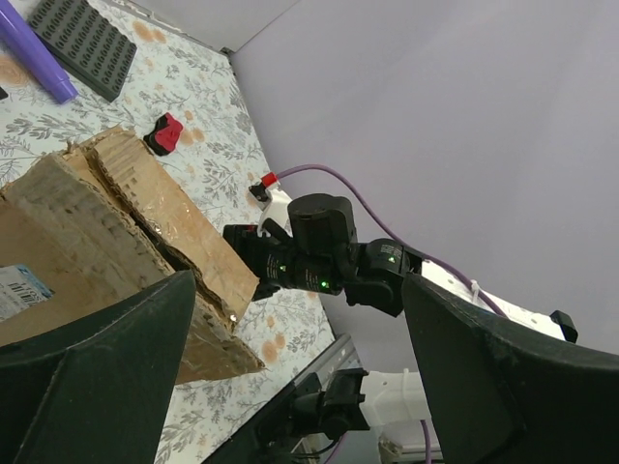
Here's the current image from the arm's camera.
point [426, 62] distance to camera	738 millimeters.
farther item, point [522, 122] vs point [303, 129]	Point [303, 129].
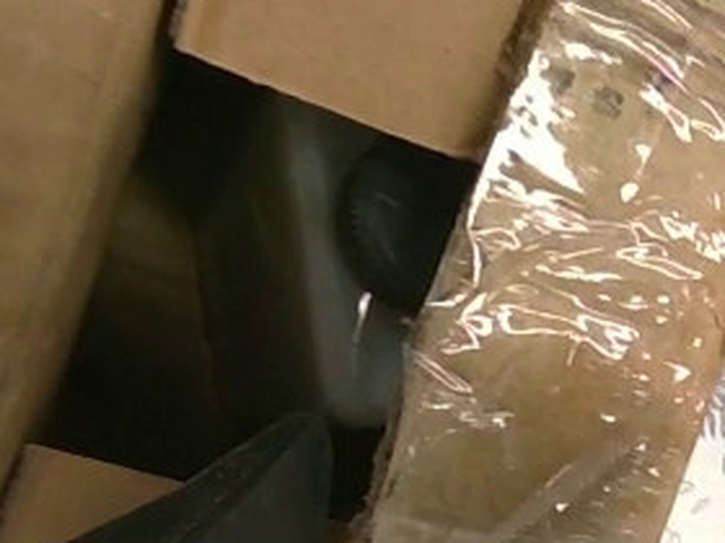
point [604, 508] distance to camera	158 millimeters.
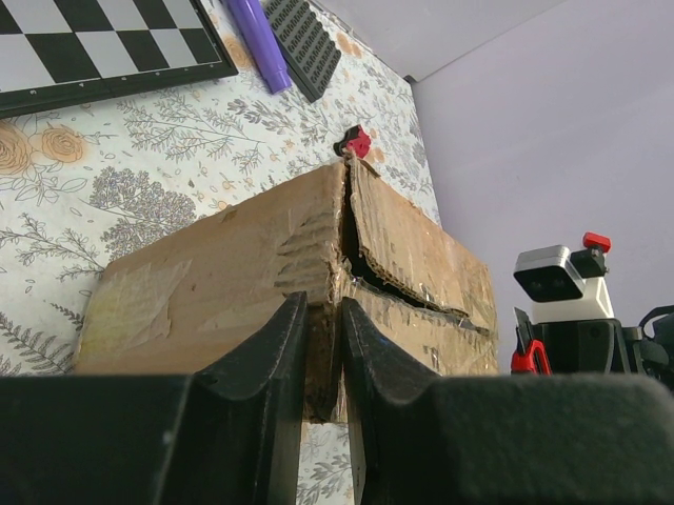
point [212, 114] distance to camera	421 millimeters.
